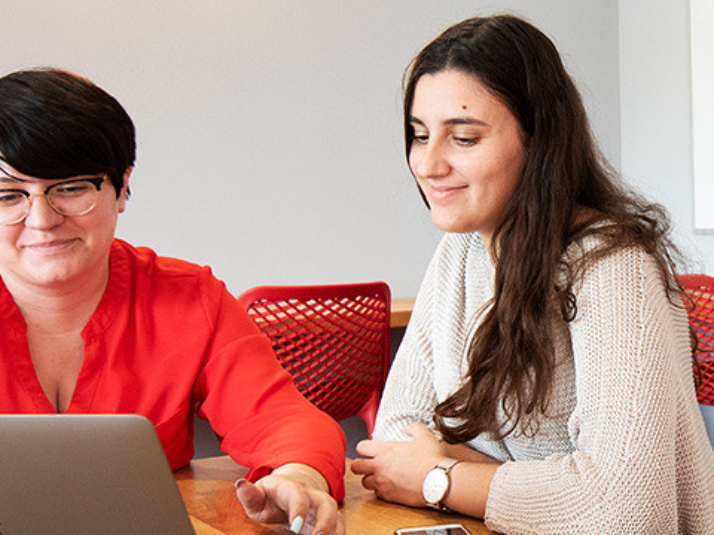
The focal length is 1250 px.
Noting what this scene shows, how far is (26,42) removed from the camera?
3755 millimetres

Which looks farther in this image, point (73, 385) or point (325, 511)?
point (73, 385)

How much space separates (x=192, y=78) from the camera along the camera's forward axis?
13.1 ft

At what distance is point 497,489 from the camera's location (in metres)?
1.22

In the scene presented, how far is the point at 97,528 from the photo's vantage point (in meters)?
0.94

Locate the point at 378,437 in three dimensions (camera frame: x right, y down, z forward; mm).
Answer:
(28, 200, 1505)

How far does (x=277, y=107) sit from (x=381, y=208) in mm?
492

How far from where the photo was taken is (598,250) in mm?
1270

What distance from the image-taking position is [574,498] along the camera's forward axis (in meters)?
1.18

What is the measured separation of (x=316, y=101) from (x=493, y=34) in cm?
289

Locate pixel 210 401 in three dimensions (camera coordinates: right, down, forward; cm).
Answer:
(-17, 17, 163)

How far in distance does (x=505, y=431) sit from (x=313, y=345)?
1.85 meters

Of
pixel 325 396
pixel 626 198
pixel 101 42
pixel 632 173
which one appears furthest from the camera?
pixel 632 173

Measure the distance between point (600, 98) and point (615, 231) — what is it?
140 inches

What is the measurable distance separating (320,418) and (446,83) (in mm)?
427

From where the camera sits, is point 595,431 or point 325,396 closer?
point 595,431

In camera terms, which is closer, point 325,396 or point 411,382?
point 411,382

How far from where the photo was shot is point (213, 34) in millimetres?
4031

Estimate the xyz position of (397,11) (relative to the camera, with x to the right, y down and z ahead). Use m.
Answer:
(0.14, -0.88, 4.34)

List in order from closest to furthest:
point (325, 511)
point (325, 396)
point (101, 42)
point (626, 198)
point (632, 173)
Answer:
point (325, 511) → point (626, 198) → point (325, 396) → point (101, 42) → point (632, 173)

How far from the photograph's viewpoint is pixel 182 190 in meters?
3.93

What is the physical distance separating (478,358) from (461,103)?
275mm

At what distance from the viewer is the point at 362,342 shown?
10.8ft
